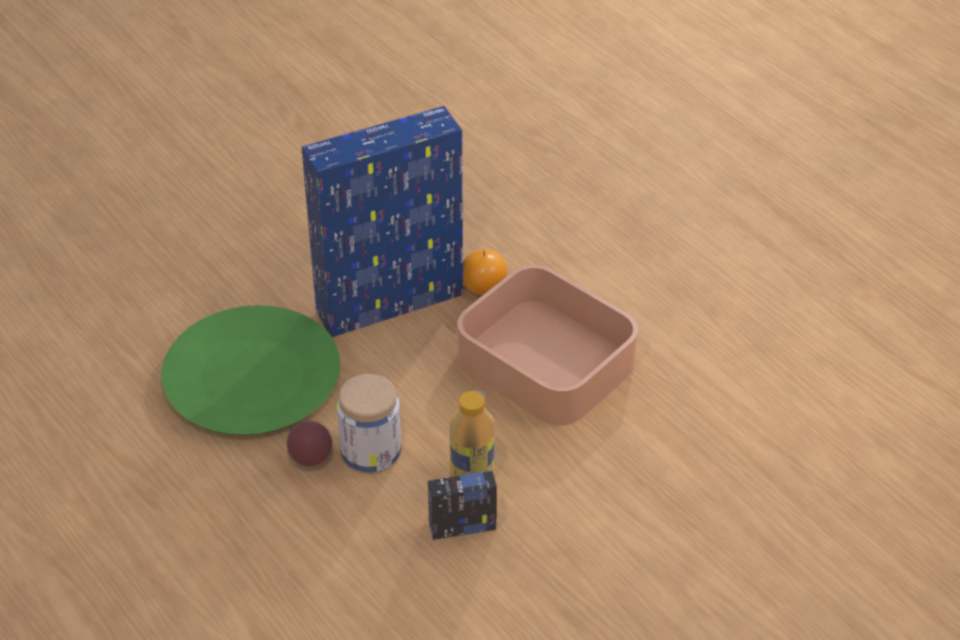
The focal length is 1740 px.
From this vantage point, how far off is the box near x=385, y=219?
approximately 223 cm
I want to know how far the plate near x=250, y=369 is from the camera.
approximately 228 cm
Taking depth into account, what's the distance between the bottle near x=471, y=436 and the spot at x=748, y=263?
approximately 57 cm
what depth is the bottle near x=471, y=436 at
approximately 207 cm
